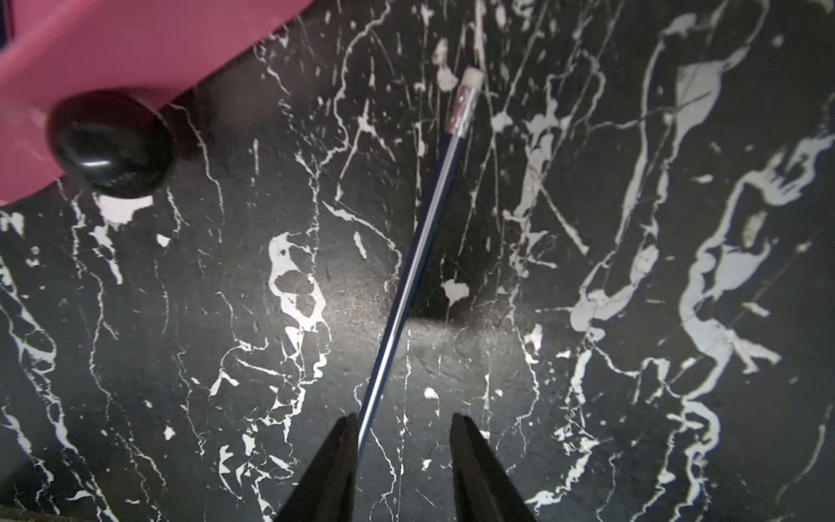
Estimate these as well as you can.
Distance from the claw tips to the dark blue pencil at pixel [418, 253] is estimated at 5.9 centimetres.
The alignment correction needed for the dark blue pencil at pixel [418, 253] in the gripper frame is 0.4 centimetres right and 3.9 centimetres up.
